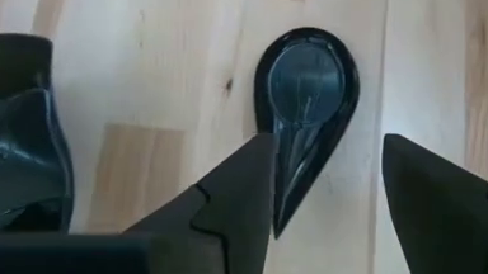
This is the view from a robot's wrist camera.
I need to line up with the glossy black teardrop-shaped plate at (308, 83). How far sideways? Answer in a sentence. The lateral shift required before the jaws line up with the glossy black teardrop-shaped plate at (308, 83) is 0.003 meters to the left.
Along the approach direction, how far is the glossy black teardrop-shaped plate at (308, 83) past the fingertips? Answer in a sentence. The axial distance from the jaws to the glossy black teardrop-shaped plate at (308, 83) is 0.089 meters.
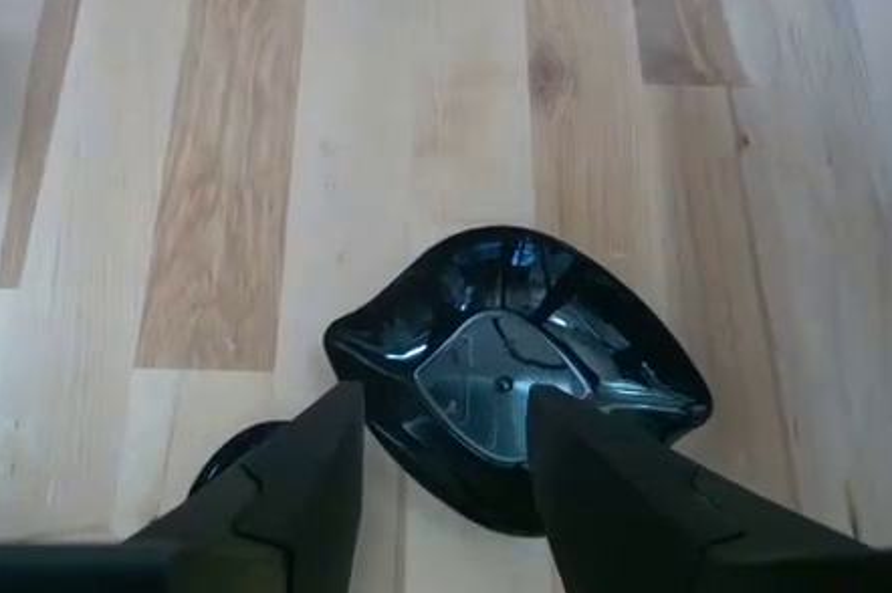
I need to line up with the glossy black teardrop-shaped plate at (501, 317). How far sideways? Answer in a sentence. The lateral shift required before the jaws line up with the glossy black teardrop-shaped plate at (501, 317) is 0.022 meters to the right.
Along the approach direction, how far is the glossy black teardrop-shaped plate at (501, 317) past the fingertips? Answer in a sentence. The axial distance from the jaws to the glossy black teardrop-shaped plate at (501, 317) is 0.078 meters.
